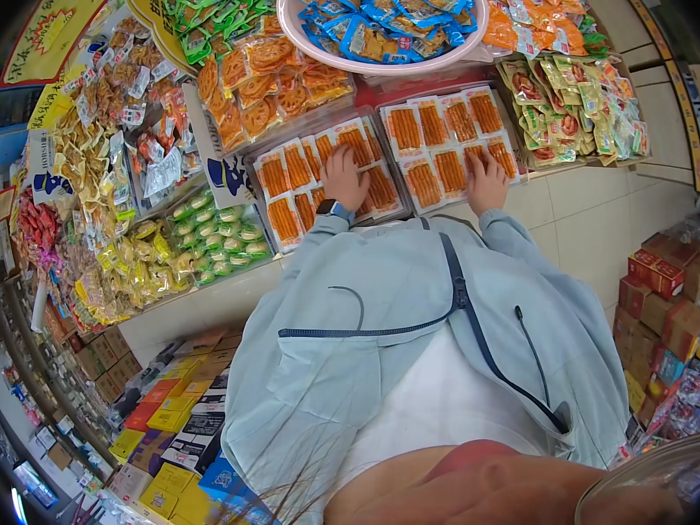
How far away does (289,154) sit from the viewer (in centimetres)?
54.8

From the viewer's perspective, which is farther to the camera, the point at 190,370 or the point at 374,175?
the point at 190,370

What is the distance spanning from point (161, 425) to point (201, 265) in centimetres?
80.1

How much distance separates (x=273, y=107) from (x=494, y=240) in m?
0.481

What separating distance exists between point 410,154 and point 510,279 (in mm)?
369

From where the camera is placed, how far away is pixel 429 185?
1.757ft

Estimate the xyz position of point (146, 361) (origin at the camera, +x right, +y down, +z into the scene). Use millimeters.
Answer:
(-2032, 975, 1992)

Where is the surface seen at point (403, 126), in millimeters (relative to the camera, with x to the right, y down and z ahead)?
(109, -280, 498)

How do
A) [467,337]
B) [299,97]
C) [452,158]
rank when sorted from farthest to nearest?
[452,158] > [299,97] > [467,337]

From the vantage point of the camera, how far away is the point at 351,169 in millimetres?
516

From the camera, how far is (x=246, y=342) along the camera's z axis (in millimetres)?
267

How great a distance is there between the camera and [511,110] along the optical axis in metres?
0.445

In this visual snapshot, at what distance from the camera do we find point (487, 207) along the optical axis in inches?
20.19

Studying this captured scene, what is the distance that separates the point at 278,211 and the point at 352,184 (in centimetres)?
17.1

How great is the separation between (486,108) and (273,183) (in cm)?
50.5

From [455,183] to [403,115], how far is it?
0.601 ft

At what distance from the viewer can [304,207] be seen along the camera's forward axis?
0.574 meters

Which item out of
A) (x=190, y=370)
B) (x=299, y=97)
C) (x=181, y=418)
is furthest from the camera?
(x=190, y=370)

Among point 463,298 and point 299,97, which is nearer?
point 463,298

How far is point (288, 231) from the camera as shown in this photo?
571 millimetres

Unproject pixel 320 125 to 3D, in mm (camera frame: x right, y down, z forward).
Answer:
(-66, -301, 540)

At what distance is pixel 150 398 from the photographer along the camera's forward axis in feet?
3.353

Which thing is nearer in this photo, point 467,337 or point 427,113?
point 467,337
